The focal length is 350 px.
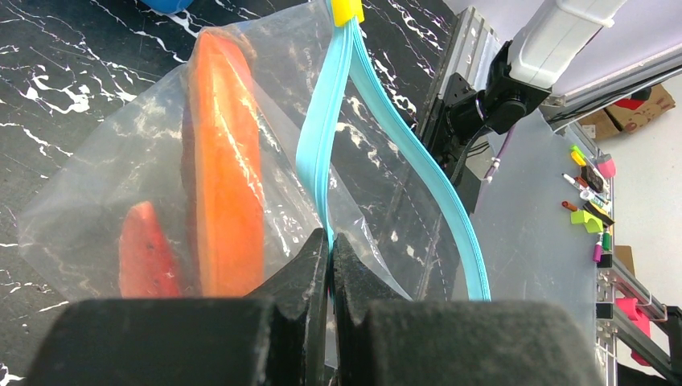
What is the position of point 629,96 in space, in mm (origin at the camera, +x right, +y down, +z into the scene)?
(567, -193, 661)

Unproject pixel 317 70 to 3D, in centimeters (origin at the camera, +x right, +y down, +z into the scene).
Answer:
(-2.1, -15.0, 41.2)

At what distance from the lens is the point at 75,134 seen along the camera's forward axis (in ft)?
0.889

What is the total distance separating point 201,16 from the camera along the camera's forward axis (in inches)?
13.98

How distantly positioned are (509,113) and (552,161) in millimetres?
360

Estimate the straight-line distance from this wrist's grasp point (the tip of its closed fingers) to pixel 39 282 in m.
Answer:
0.226

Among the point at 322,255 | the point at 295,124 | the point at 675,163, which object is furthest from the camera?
the point at 675,163

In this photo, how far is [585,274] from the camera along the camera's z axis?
671 millimetres

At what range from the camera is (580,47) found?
0.358m

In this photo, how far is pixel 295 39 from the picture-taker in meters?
0.410

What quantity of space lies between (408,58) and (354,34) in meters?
0.439

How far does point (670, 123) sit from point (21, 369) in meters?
3.306

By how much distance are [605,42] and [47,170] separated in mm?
843

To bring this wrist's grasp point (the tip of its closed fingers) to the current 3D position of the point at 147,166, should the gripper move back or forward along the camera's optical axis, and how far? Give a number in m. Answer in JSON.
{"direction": "forward", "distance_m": 0.139}

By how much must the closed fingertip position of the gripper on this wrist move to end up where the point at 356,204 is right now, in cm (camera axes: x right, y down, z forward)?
(2.7, -0.9, 25.5)

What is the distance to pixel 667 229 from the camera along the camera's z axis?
6.572ft

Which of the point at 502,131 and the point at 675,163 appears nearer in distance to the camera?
the point at 502,131

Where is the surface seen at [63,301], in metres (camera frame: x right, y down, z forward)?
(-0.192, 0.075, 0.243)

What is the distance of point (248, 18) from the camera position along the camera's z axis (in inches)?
15.24

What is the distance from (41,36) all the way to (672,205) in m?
2.882

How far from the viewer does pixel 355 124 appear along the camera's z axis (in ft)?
1.427

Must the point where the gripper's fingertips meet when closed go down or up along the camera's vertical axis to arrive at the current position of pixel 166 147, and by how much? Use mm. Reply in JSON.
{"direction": "up", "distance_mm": 61}

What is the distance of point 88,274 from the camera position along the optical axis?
0.254 m

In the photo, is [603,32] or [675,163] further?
[675,163]

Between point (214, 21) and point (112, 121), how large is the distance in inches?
6.06

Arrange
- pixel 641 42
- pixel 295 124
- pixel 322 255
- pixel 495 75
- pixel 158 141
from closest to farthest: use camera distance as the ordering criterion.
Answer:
pixel 322 255 → pixel 158 141 → pixel 295 124 → pixel 495 75 → pixel 641 42

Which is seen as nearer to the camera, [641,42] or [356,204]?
[356,204]
